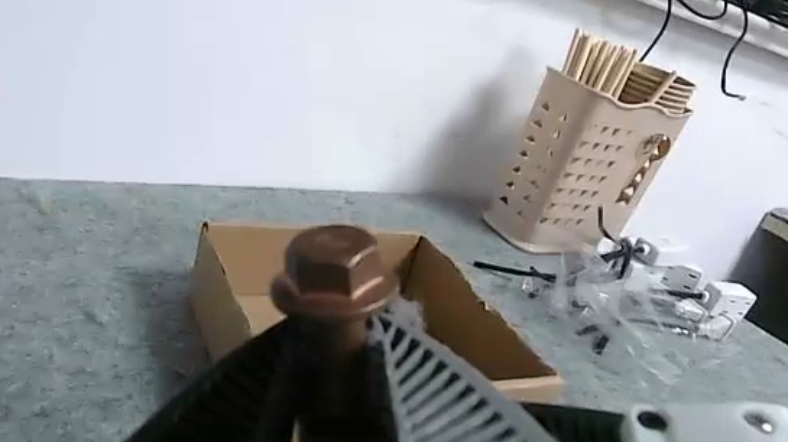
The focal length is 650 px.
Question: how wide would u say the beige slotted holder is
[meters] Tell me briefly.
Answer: Close to 0.160 metres.

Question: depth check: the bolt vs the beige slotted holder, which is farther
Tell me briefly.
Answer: It's the beige slotted holder.

